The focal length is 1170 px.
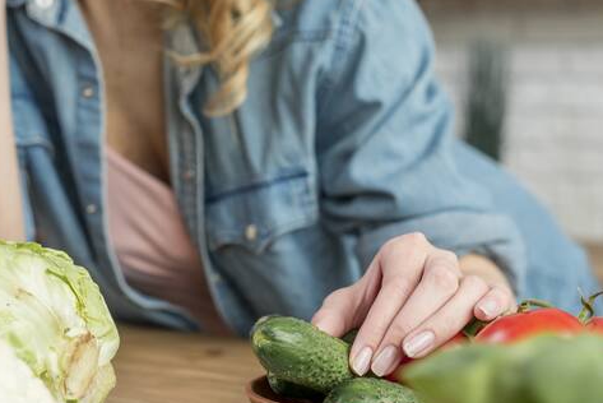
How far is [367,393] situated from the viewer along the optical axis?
32.1 inches

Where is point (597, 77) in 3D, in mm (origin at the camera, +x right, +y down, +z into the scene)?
(797, -335, 3212)

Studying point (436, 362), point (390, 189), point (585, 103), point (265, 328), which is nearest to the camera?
point (436, 362)

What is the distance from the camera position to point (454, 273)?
100 centimetres

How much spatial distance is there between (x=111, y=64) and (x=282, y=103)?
273 millimetres

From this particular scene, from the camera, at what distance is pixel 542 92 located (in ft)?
10.8

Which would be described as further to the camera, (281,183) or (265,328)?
(281,183)

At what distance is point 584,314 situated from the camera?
0.89 metres

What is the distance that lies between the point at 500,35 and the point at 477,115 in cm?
31

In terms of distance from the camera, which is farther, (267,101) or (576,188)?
(576,188)

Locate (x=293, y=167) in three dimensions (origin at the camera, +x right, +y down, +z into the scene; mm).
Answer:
(-10, -46, 1597)

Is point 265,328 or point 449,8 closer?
point 265,328

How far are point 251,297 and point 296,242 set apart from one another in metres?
0.11

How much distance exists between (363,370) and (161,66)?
0.86m

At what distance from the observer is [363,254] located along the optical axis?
156cm

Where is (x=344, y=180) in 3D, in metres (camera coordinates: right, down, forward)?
(0.06, -0.03, 1.56)

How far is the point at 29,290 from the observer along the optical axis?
83 cm

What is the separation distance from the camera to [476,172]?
192cm

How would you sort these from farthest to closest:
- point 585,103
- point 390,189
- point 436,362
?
1. point 585,103
2. point 390,189
3. point 436,362

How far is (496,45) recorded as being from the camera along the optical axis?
3.29 meters

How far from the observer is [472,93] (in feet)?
10.6

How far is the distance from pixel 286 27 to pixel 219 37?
3.8 inches

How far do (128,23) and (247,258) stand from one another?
1.23 feet
